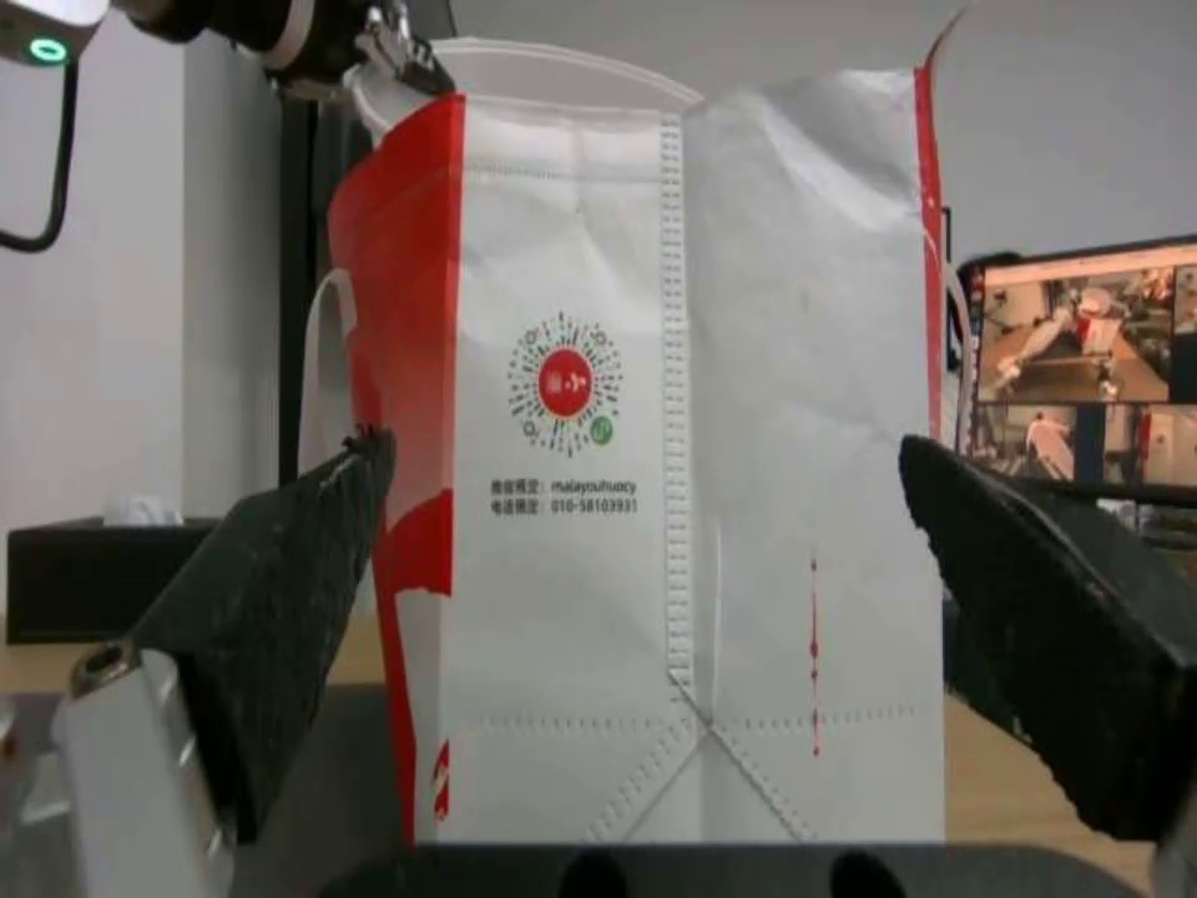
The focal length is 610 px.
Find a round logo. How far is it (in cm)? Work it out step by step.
Position in the image: (567, 382)
Endpoints: (538, 383), (592, 383)
Span in the image = 592 − 538 = 54 px
True span ≈ 2.2 cm
Depth = focal length × true span ÷ span in the image = 610 × 2.2 ÷ 54 = 24.9 cm
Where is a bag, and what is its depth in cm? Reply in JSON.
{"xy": [646, 334], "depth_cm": 25.3}
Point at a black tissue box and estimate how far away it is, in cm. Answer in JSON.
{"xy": [85, 578], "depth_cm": 66.9}
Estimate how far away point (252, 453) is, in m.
0.970
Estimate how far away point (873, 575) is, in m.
0.239
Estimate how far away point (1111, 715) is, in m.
0.074
